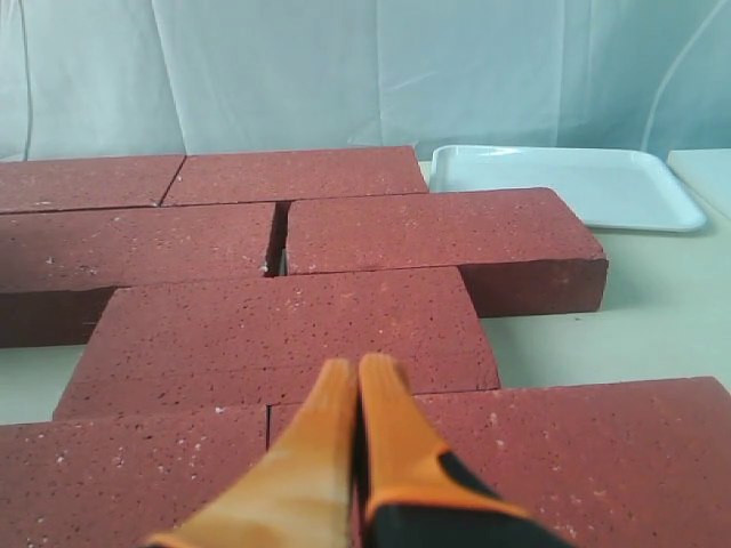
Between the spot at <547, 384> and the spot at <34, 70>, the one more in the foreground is the spot at <547, 384>.
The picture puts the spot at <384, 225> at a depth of 45.6cm.
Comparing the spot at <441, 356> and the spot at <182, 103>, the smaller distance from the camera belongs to the spot at <441, 356>.
